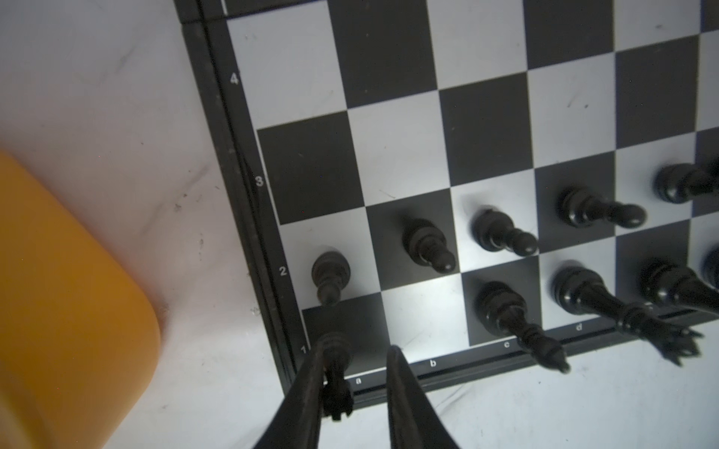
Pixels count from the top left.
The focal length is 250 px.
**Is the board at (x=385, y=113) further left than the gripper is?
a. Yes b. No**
b

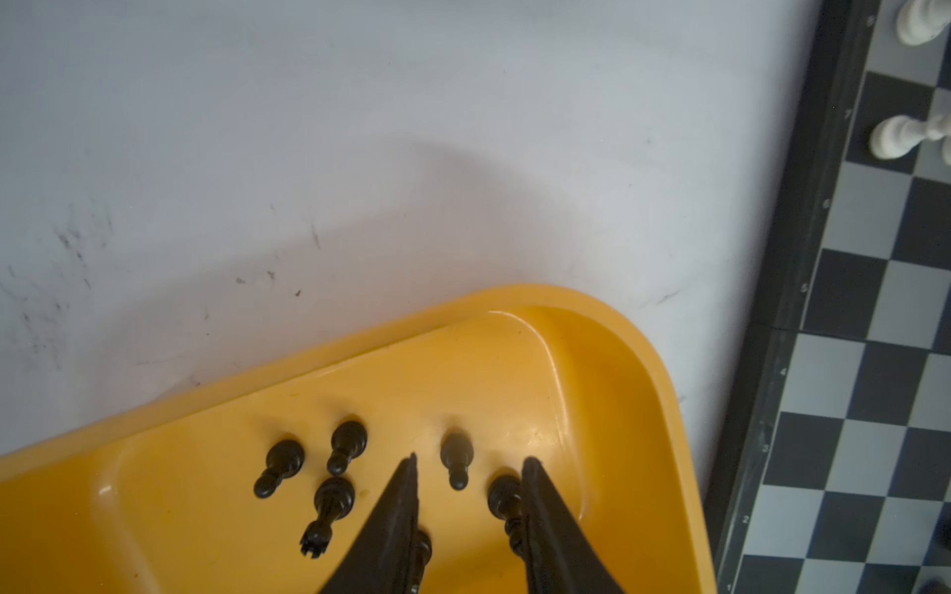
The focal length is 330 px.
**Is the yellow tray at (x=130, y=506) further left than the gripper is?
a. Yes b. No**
a

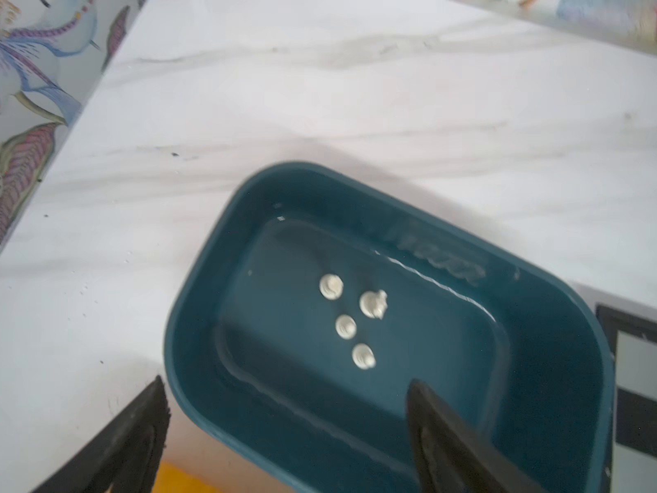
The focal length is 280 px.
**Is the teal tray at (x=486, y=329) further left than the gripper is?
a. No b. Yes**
a

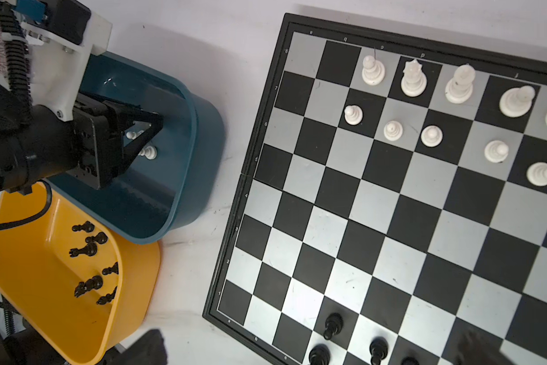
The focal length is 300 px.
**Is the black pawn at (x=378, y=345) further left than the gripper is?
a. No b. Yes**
a

